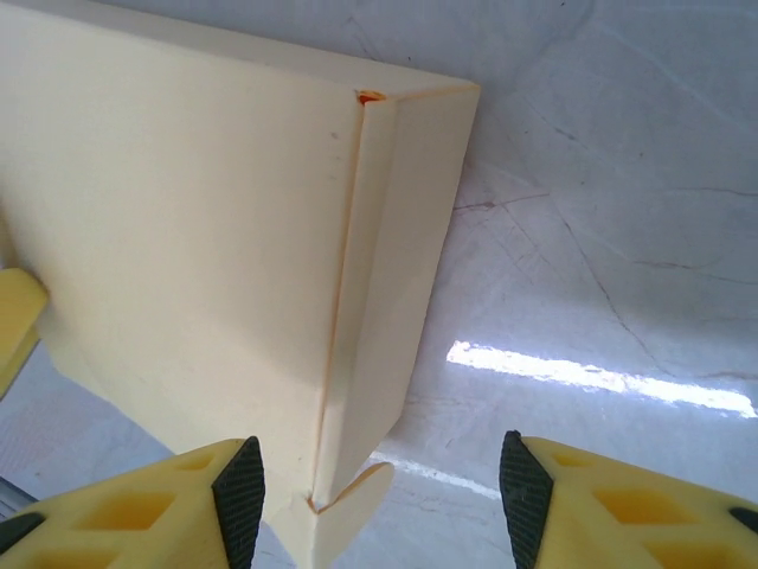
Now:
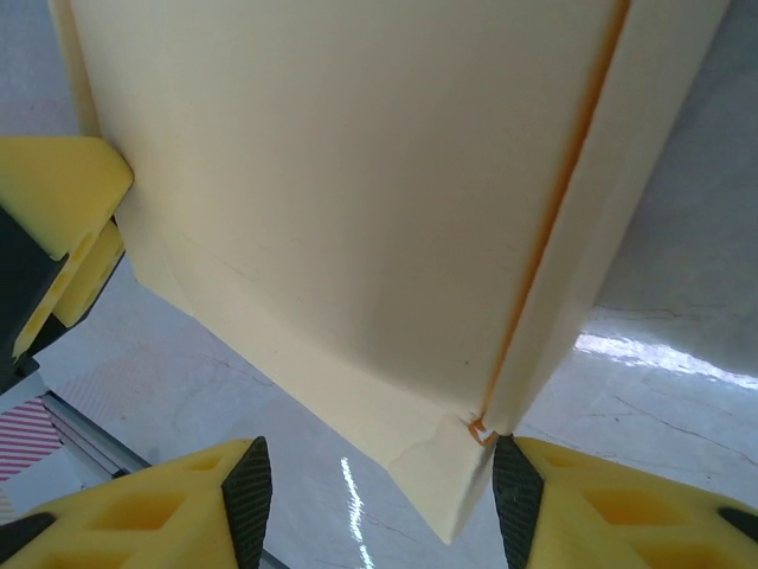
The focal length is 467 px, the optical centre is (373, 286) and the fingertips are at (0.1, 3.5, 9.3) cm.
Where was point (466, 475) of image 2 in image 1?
[311, 534]
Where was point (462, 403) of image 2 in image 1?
[301, 484]
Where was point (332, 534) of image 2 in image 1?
out of view
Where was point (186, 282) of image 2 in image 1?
[98, 374]
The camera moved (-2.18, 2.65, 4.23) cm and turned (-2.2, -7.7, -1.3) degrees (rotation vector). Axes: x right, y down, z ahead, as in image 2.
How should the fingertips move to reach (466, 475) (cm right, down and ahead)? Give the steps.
In image 1: (311, 534)
Lens distortion: small
Without the rotation = (311, 534) rotated by (2.2, 7.7, 1.3) degrees = (369, 509)
Shift in x = 369 − 466 = -97 px
Pixels from centre = 369 − 373 = -4 px
Depth = (focal length × move right − pixels from centre × move ahead) ÷ shift = (467 × (-2.18) − (-4) × 4.23) ÷ (-97) = (-1018.06 − (-16.92)) ÷ (-97) = -1001.14 ÷ (-97) = 10.3 cm
Right of the camera = (x − centre x) × depth ÷ focal length = (466 − 373) × 10.3 ÷ 467 = 2.1 cm
Down from the camera = (y − centre y) × depth ÷ focal length = (475 − 286) × 10.3 ÷ 467 = 4.2 cm
Offset = (right, down, depth) − fingertips = (2.1, 4.2, 10.3) − (0.1, 3.5, 9.3) = (2.0, 0.7, 1.0) cm
If I closed now, would that point be between the fingertips? maybe
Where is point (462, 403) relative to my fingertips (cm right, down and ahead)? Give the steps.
In image 1: (301, 484)
Lens distortion: small
Without the rotation = (301, 484) rotated by (2.2, 7.7, 1.3) degrees = (361, 460)
Shift in x = 361 − 462 = -101 px
Pixels from centre = 361 − 373 = -12 px
Depth = (focal length × move right − pixels from centre × move ahead) ÷ shift = (467 × (-2.18) − (-12) × 4.23) ÷ (-101) = (-1018.06 − (-50.76)) ÷ (-101) = -967.3 ÷ (-101) = 9.6 cm
Right of the camera = (x − centre x) × depth ÷ focal length = (462 − 373) × 9.6 ÷ 467 = 1.8 cm
Down from the camera = (y − centre y) × depth ÷ focal length = (403 − 286) × 9.6 ÷ 467 = 2.4 cm
Offset = (right, down, depth) − fingertips = (1.8, 2.4, 9.6) − (0.1, 3.5, 9.3) = (1.7, -1.1, 0.3) cm
If I closed now, would that point be between the fingertips? maybe
